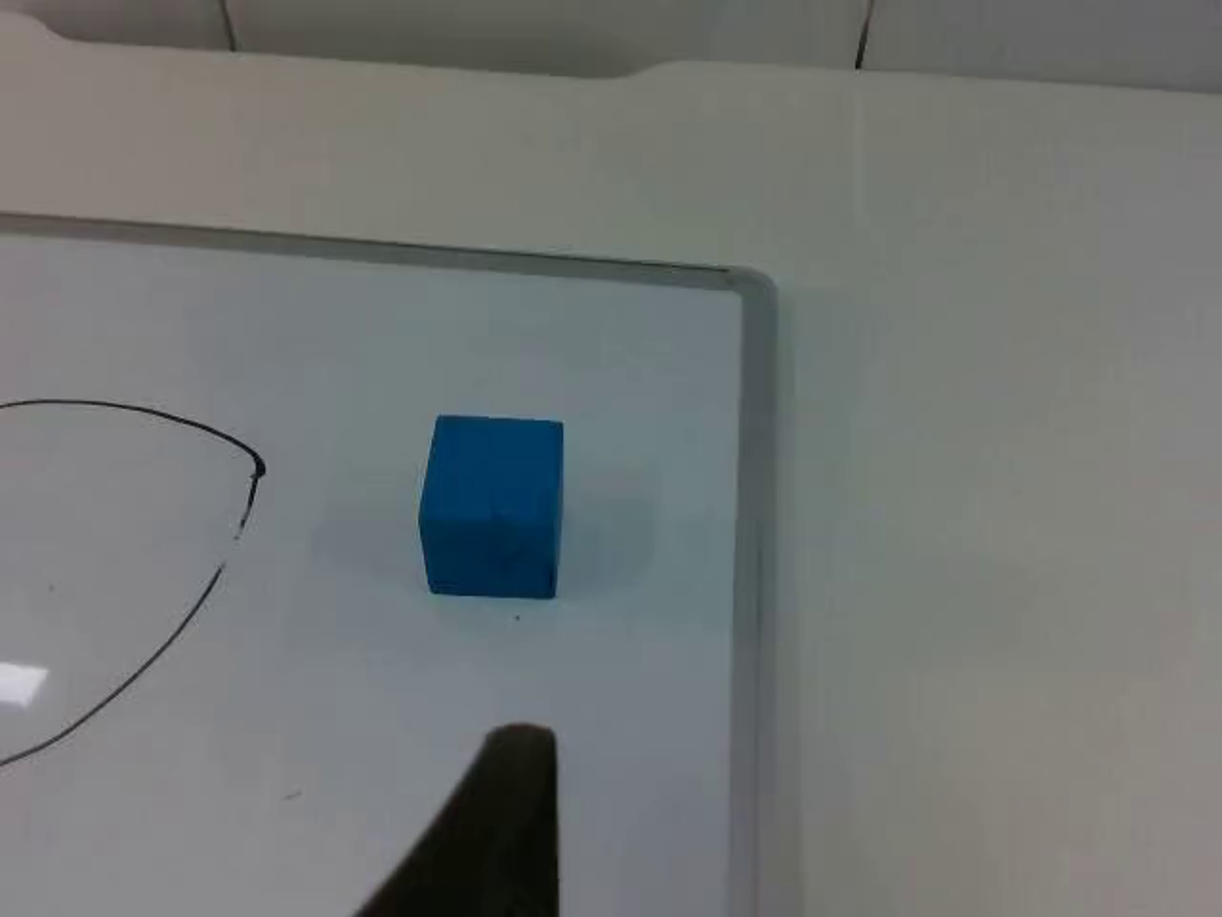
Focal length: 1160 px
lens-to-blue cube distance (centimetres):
41.2
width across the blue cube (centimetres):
5.0
